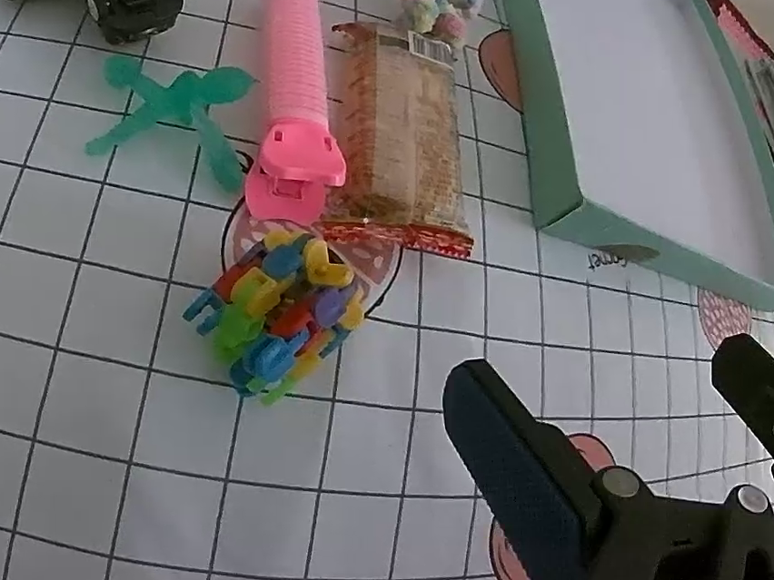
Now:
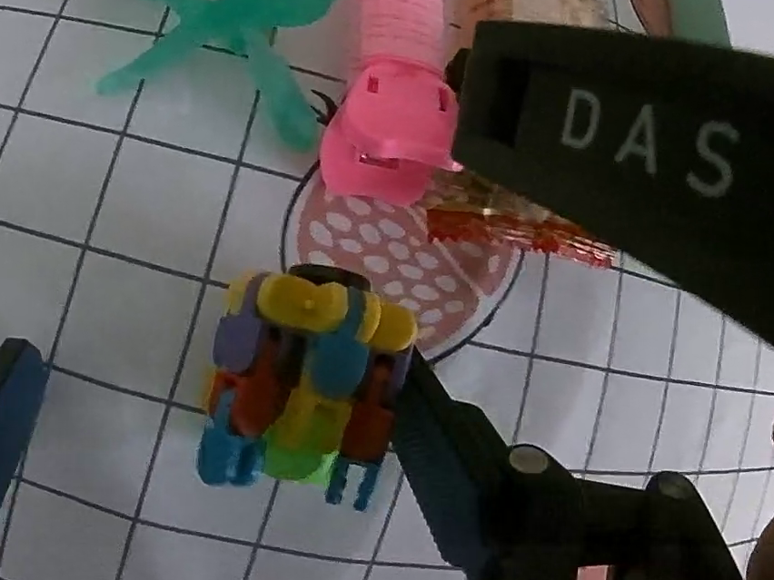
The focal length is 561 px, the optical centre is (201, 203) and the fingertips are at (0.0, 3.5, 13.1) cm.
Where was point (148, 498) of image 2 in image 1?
[139, 445]
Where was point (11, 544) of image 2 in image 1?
[27, 498]
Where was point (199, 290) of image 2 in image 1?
[165, 289]
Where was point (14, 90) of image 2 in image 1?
[19, 152]
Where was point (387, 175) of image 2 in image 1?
[293, 203]
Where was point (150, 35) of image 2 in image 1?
[119, 115]
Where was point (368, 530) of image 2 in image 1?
[313, 462]
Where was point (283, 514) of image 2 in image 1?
[244, 452]
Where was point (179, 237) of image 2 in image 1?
[148, 253]
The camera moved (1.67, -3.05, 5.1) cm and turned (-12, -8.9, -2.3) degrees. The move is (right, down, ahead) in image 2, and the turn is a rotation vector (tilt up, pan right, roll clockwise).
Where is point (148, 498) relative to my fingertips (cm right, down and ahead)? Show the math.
Match in image 1: (139, 445)
Lens distortion: significant, but it mostly cancels in the depth
Corrected for the turn = (139, 445) rotated by (12, 8.9, 2.3) degrees = (221, 314)
Disparity in y = 314 − 498 = -184 px
Pixels from centre = 314 − 203 = 111 px
Depth = (focal length × move down − pixels from centre × move ahead) ÷ disparity = (561 × (-3.05) − 111 × 5.1) ÷ (-184) = (-1711.05 − 566.1) ÷ (-184) = -2277.15 ÷ (-184) = 12.4 cm
Right of the camera ≈ -1.3 cm
Down from the camera ≈ 7.3 cm
Offset = (right, down, depth) − fingertips = (-1.3, 7.3, 12.4) − (0.0, 3.5, 13.1) = (-1.3, 3.8, -0.7) cm
Between the fingers? no
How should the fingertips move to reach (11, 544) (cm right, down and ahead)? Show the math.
Match in image 1: (27, 498)
Lens distortion: too large to triangulate
Estimated depth ≈ 11.3 cm
Right of the camera ≈ -4.6 cm
Down from the camera ≈ 8.3 cm
Offset = (right, down, depth) − fingertips = (-4.6, 8.3, 11.3) − (0.0, 3.5, 13.1) = (-4.6, 4.8, -1.8) cm
Between the fingers? no
